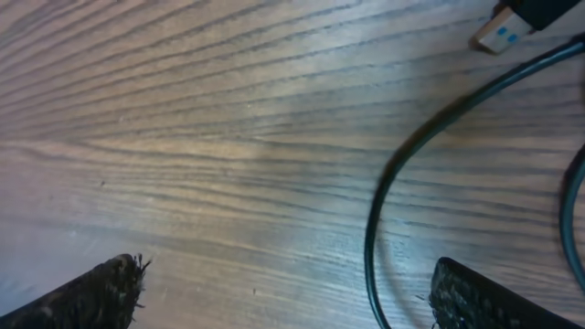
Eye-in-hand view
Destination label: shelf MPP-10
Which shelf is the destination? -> The destination is shelf MPP-10.
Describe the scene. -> A black cable curves across the right side of a wood-grain surface, with a USB connector near the top right corner. Two dark gripper tips show at the bottom corners, and the left part of the surface is bare.
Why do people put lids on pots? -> A lid traps heat and steam, so food cooks faster and splatters less.
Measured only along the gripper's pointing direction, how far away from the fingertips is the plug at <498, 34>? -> roughly 0.037 m
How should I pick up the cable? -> Grip it gently and lift slowly, without bending it sharply or tugging on its connector.
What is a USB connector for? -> It plugs into a USB port to carry power or data between devices.
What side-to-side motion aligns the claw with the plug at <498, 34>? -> 0.071 m right
